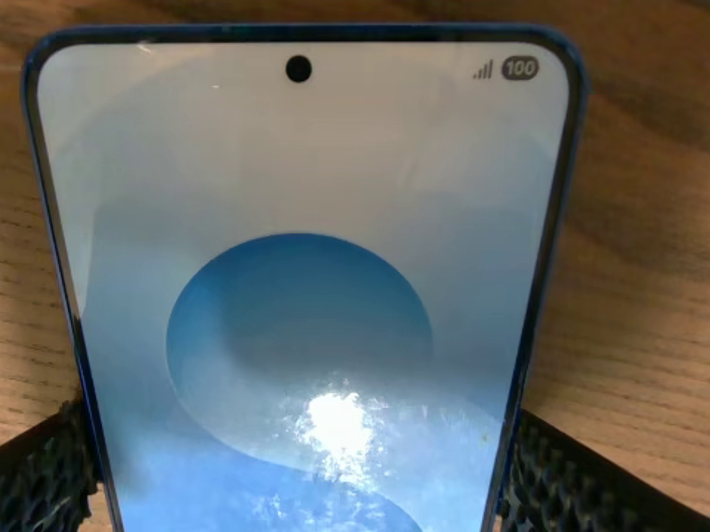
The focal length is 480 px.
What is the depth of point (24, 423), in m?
0.095
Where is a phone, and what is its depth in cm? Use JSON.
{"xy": [303, 175], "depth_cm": 6.7}
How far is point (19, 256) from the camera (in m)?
0.081
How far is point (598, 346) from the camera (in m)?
0.088
